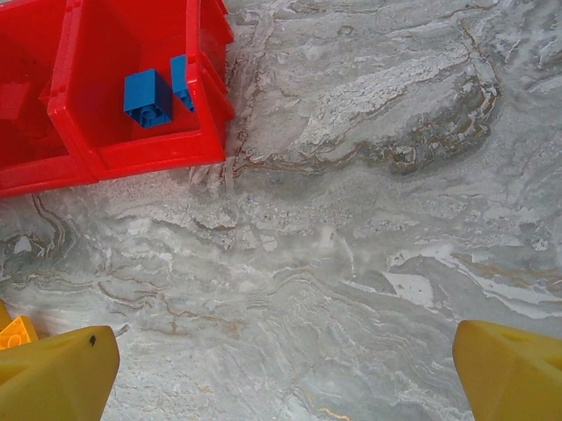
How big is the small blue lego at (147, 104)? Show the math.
Actual size ~ 5.1 cm
Edges: (146, 71), (148, 128)
Apparent size = sqrt((148 - 146)**2 + (128 - 71)**2) = 57 px
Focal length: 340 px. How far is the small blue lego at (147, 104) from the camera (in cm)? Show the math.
Distance from the camera = focal length * actual size / apparent size = 340 * 5.1 / 57 = 30.4 cm
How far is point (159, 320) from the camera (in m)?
0.28
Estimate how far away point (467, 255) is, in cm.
23.5
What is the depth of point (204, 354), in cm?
26.2
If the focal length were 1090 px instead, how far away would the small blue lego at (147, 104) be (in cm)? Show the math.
Distance from the camera = focal length * actual size / apparent size = 1090 * 5.1 / 57 = 97.5 cm
